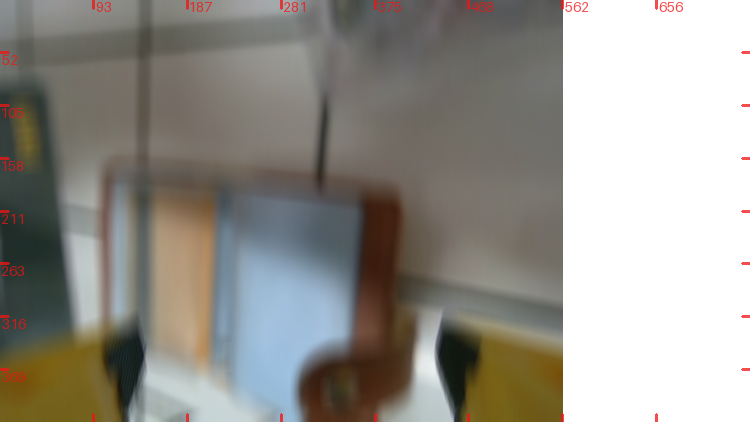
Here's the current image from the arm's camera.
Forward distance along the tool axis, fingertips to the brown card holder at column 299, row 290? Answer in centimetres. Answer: about 4.1 cm
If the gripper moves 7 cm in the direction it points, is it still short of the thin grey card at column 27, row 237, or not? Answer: yes
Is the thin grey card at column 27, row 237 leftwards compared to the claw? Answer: yes
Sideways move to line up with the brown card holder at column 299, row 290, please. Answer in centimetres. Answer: right: 0.5 cm
